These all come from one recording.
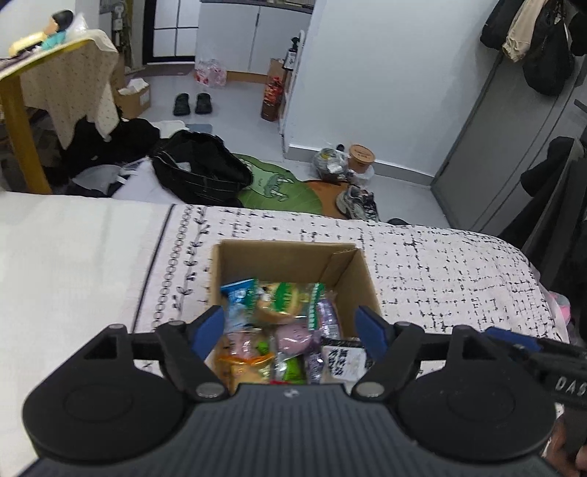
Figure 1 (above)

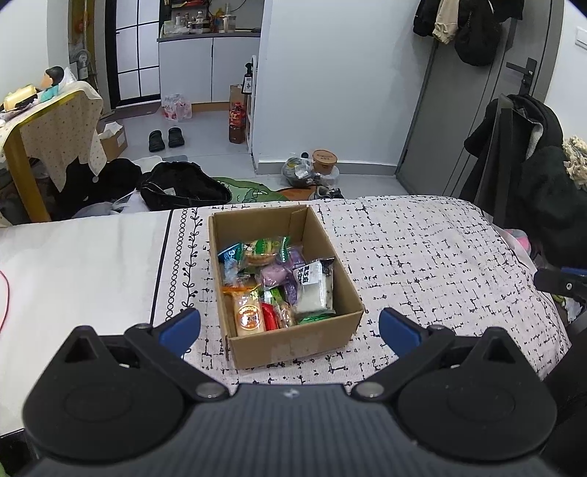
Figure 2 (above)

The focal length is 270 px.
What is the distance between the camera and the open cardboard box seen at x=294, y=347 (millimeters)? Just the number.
292
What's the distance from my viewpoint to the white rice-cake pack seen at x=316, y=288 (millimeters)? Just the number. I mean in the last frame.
334
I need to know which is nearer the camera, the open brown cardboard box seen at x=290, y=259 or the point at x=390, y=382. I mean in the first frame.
point at x=390, y=382
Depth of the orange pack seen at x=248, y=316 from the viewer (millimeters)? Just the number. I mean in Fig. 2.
332
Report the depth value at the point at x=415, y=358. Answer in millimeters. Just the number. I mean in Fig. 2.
72
